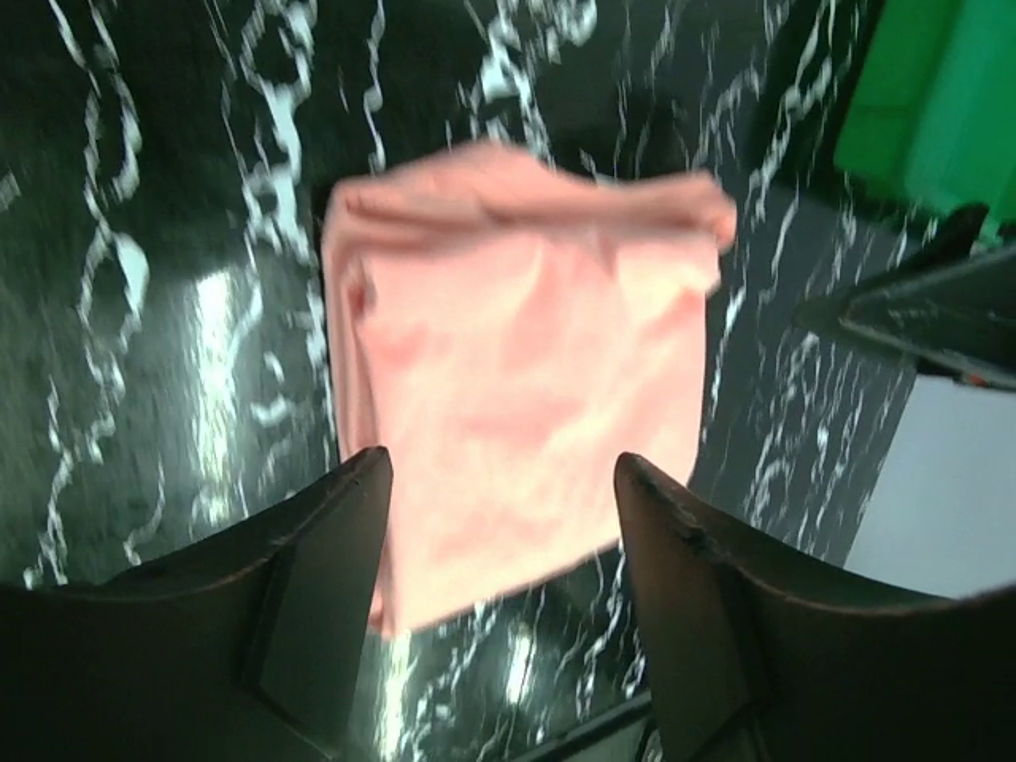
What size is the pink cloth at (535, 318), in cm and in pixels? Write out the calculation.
Actual span ≈ 22.7 cm
Endpoints: (520, 149), (558, 571)
Span in pixels = √((558 - 520)² + (571 - 149)²) = 424 px
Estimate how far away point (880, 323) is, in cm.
28.0
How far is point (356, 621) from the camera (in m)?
0.119
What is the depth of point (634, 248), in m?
0.307
